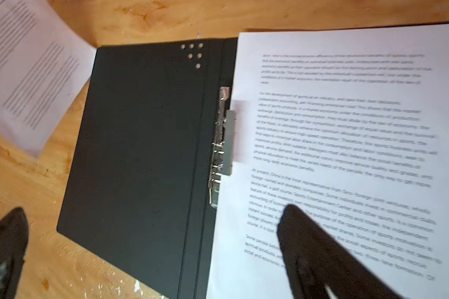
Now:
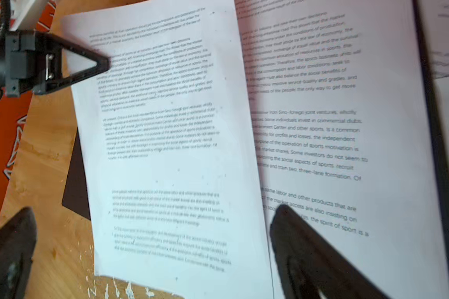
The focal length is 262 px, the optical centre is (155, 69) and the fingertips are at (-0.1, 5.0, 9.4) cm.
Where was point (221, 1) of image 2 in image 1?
[274, 54]
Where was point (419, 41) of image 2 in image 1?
out of view
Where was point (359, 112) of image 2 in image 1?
[433, 214]
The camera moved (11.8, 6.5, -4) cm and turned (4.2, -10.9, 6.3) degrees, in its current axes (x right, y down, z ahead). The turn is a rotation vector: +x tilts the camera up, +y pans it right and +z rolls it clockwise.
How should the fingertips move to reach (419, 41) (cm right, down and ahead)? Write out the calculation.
Match in image 1: out of view, so can't triangulate
Depth by eye ≈ 18.4 cm
Right of the camera = (x − centre x) × depth ÷ focal length = (419 − 155) × 18.4 ÷ 262 = 18.5 cm
Down from the camera = (y − centre y) × depth ÷ focal length = (41 − 69) × 18.4 ÷ 262 = -2.0 cm
Offset = (right, down, depth) − fingertips = (18.5, -2.0, 18.4) − (-0.1, 5.0, 9.4) = (18.6, -7.0, 9.0) cm
Would the fingertips close on that exact spot? no
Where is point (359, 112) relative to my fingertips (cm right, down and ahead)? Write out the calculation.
Match in image 1: (433, 214)
Lens distortion: small
Corrected for the turn = (433, 214) rotated by (-4.2, 10.9, -6.3) degrees = (611, 242)
Shift in x = 611 − 359 = 252 px
Pixels from centre = 611 − 155 = 456 px
Depth = (focal length × move right − pixels from centre × move ahead) ÷ shift = (262 × 11.8 − 456 × (-4)) ÷ 252 = (3091.6 − (-1824)) ÷ 252 = 4915.6 ÷ 252 = 19.5 cm
Right of the camera ≈ 15.3 cm
Down from the camera ≈ 3.0 cm
Offset = (right, down, depth) − fingertips = (15.3, 3.0, 19.5) − (-0.1, 5.0, 9.4) = (15.4, -2.0, 10.1) cm
Would the fingertips close on that exact spot? no
